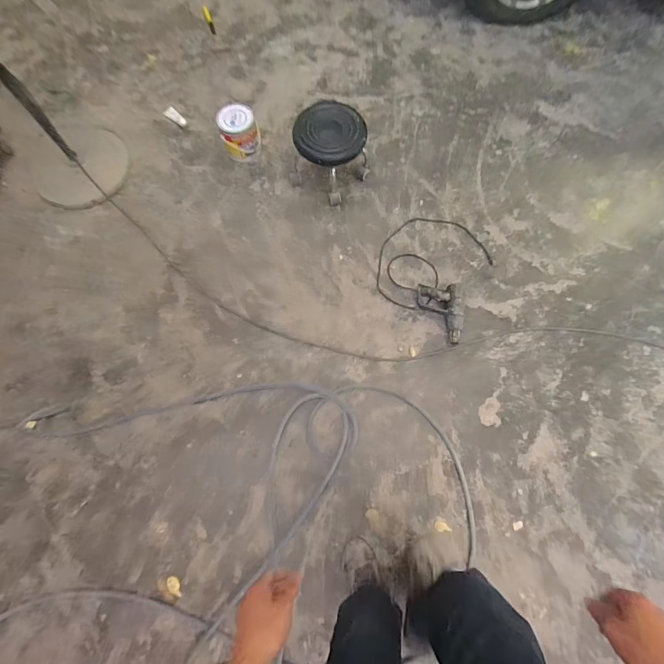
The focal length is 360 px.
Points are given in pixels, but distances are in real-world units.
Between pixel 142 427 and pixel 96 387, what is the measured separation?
0.236 meters

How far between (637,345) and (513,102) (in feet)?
3.957

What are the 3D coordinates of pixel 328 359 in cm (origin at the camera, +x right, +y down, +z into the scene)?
(-1.4, 10.8, 143.9)

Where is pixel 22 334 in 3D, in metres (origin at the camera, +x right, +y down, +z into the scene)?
(-1.282, 0.011, 1.511)

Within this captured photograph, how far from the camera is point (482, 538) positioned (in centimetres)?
120.2

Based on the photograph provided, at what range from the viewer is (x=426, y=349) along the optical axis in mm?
1383

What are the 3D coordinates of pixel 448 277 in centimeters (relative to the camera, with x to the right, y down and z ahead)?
(46.3, -21.7, 145.2)

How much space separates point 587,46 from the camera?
5.908 ft

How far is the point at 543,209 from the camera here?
153.5 centimetres

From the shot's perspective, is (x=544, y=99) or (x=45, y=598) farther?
(x=544, y=99)

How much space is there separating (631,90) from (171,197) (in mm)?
2160

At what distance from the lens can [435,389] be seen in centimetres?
133.2

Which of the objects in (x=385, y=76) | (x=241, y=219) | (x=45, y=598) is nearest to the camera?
(x=45, y=598)

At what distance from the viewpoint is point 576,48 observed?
1804 mm

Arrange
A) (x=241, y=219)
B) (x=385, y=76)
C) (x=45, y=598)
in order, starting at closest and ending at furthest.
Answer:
(x=45, y=598), (x=241, y=219), (x=385, y=76)

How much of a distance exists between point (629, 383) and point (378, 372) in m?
0.916

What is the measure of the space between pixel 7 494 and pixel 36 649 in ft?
1.565

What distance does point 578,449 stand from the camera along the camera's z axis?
1276 millimetres

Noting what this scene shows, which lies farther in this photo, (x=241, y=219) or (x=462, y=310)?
(x=241, y=219)

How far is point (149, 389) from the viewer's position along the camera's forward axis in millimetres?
1362

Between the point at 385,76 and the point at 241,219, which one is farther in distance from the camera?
the point at 385,76

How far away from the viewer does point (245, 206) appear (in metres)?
1.562

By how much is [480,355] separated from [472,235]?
513 millimetres
